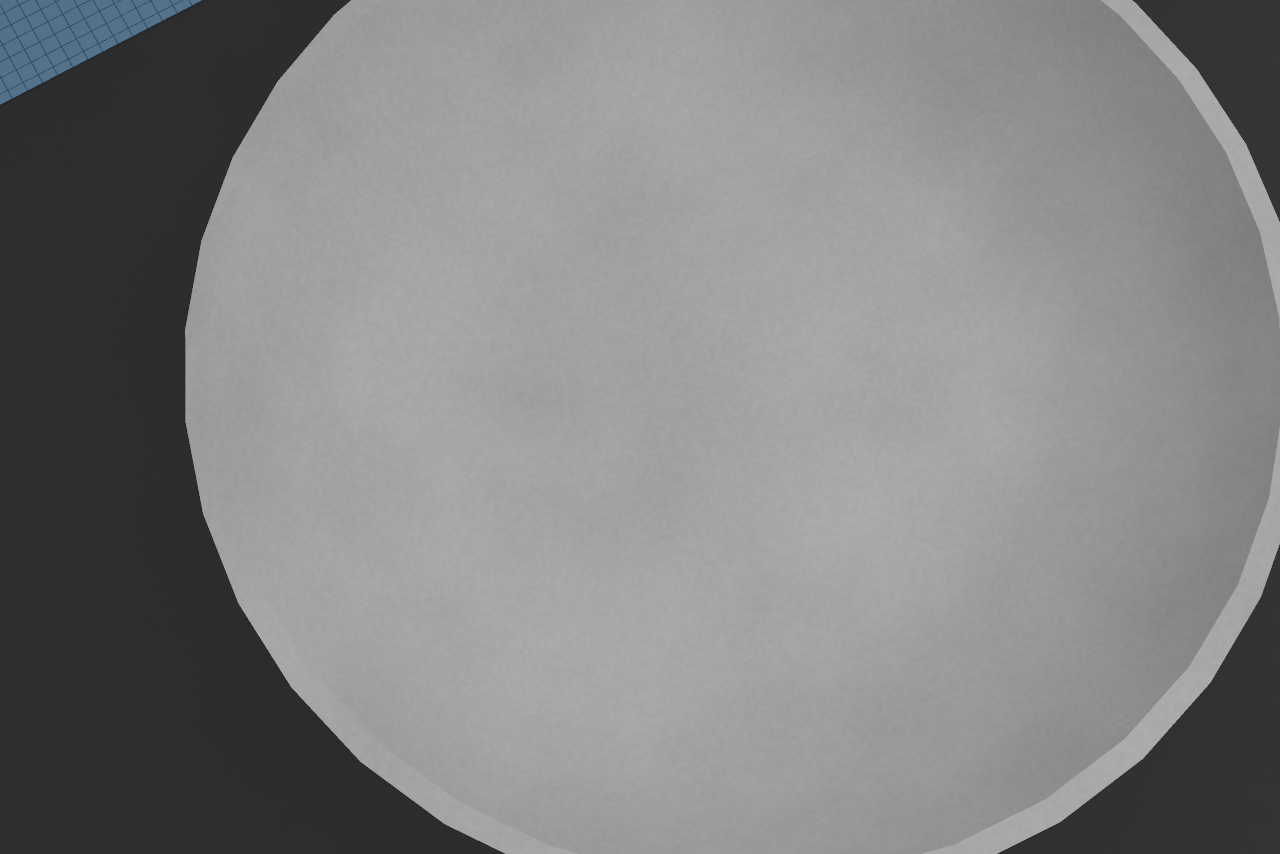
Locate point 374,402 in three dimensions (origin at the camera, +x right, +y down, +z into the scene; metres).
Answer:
(-0.037, -0.003, 0.212)

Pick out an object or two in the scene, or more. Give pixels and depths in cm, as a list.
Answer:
- bowl (742, 411): 21.6 cm

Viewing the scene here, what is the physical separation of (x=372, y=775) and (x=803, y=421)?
7.7 centimetres

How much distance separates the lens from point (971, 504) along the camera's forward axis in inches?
8.32

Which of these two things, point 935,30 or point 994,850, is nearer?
point 994,850

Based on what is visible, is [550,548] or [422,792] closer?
[422,792]

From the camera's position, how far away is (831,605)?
20.8 cm

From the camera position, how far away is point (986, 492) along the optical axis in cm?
21.2

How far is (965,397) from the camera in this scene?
216 mm

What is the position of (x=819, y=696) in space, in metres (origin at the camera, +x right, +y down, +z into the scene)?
(0.024, 0.036, 0.201)

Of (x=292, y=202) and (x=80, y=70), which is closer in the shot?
(x=292, y=202)

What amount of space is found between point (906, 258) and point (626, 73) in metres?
0.050

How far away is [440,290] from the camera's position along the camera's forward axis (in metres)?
0.220

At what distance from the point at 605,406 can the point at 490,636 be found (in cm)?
3.7

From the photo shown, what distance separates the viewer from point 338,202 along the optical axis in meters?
0.213

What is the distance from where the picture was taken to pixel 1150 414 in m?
0.205

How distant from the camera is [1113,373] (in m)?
0.210

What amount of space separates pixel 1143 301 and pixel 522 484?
0.294 feet
